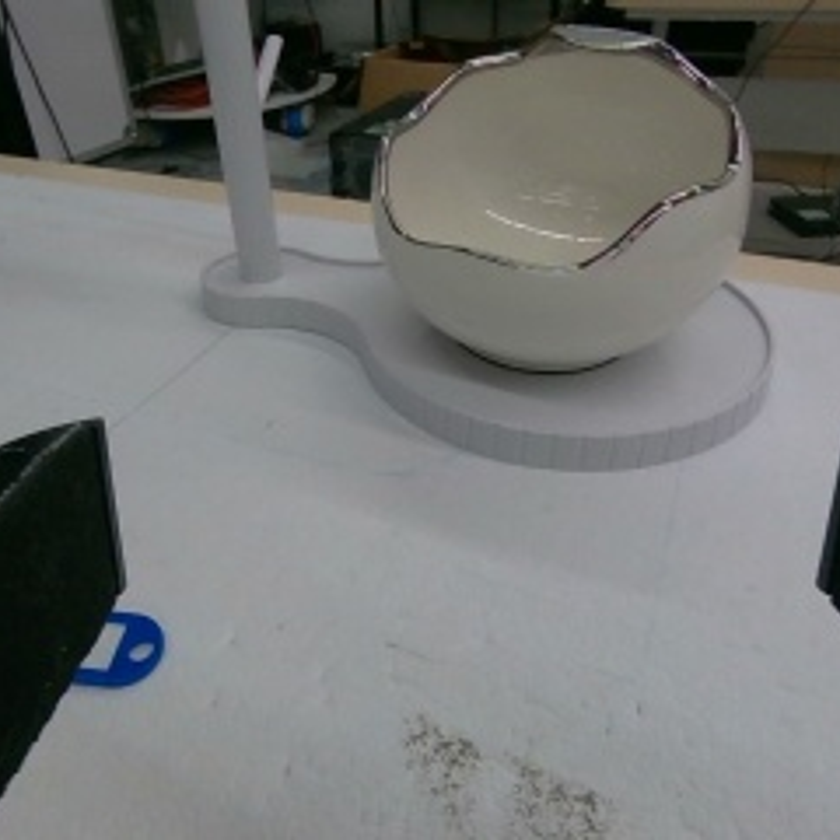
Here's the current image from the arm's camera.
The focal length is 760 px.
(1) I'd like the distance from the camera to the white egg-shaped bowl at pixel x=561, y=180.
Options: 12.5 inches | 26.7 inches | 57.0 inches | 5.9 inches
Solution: 12.5 inches
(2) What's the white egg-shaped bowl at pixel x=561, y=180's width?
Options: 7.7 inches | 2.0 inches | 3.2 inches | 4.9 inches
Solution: 4.9 inches
